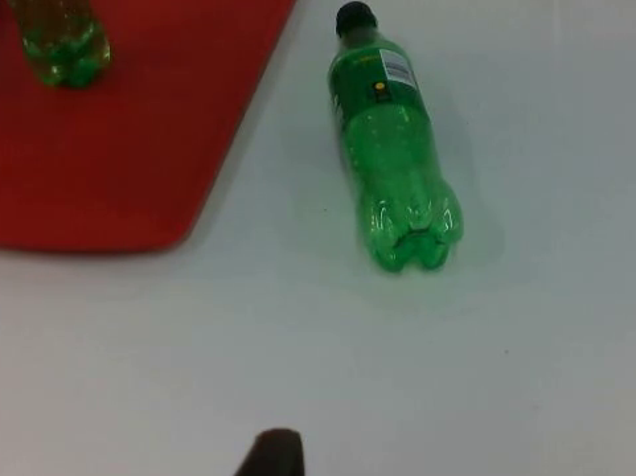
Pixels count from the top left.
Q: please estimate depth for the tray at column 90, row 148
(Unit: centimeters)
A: The camera is 57.6 centimeters from the tray at column 90, row 148.
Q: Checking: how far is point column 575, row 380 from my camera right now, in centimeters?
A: Point column 575, row 380 sits about 43.7 centimeters away.
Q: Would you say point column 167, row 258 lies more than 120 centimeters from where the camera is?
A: Nope
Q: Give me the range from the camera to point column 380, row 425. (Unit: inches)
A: Depth: 16.7 inches.
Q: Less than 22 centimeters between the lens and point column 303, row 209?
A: Nope
